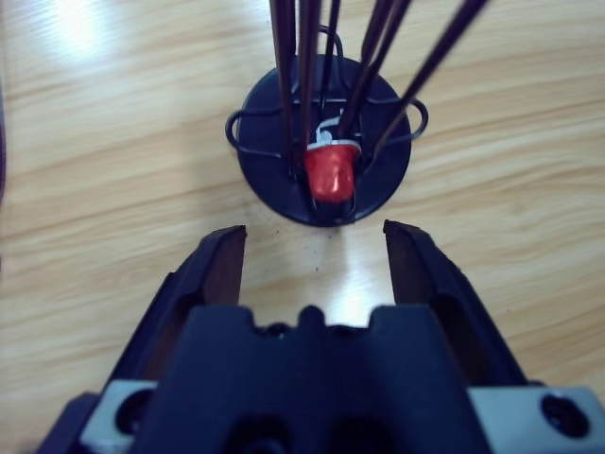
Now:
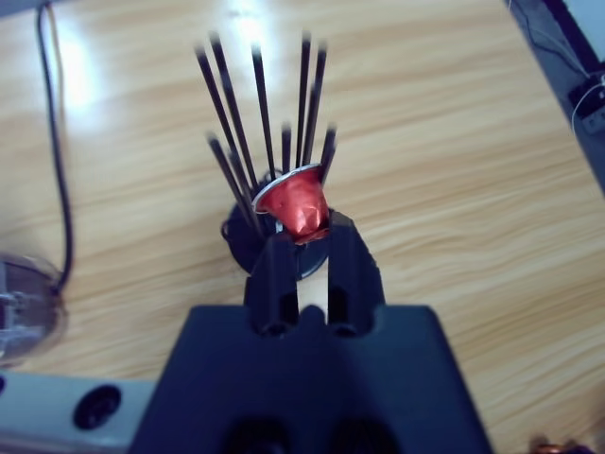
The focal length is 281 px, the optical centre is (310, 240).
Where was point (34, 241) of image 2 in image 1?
out of view
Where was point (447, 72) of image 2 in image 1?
out of view
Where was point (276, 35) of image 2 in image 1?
out of view
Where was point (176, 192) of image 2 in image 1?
[157, 75]
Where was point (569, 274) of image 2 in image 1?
out of view
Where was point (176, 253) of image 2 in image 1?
[157, 172]
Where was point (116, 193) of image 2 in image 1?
[67, 76]
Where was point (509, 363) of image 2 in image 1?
out of view
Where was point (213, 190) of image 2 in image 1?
[215, 75]
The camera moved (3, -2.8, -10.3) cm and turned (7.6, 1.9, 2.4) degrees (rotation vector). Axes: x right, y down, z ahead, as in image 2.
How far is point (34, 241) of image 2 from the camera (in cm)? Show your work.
Same point in image 1: out of view, so can't triangulate
Depth ≈ 27.2 cm
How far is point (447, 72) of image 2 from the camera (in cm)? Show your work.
Same point in image 1: out of view, so can't triangulate
Depth ≈ 35.4 cm
